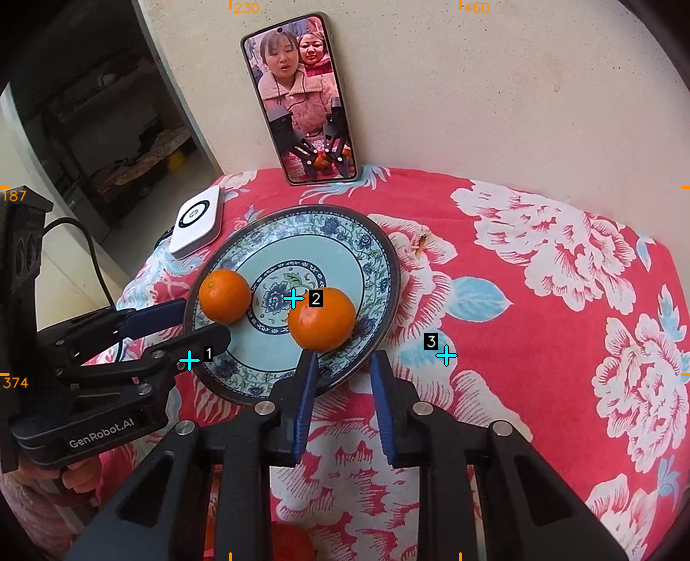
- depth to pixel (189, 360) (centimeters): 11.8
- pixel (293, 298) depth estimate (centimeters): 16.5
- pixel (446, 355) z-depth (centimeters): 12.7
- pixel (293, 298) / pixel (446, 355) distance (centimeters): 9.7
